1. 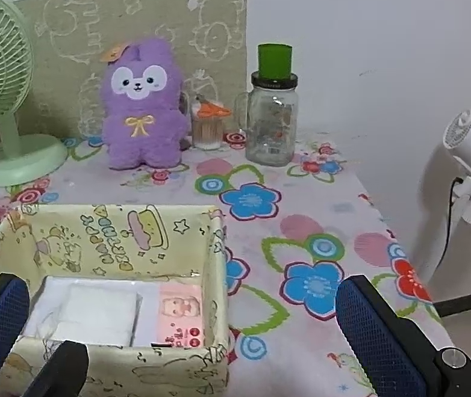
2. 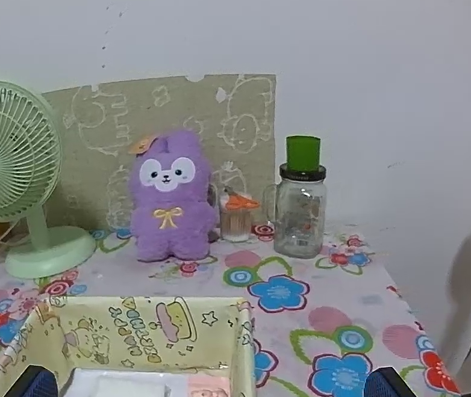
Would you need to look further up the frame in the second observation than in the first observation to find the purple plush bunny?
no

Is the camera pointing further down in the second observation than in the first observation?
no

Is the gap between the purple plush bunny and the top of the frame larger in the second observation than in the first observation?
yes

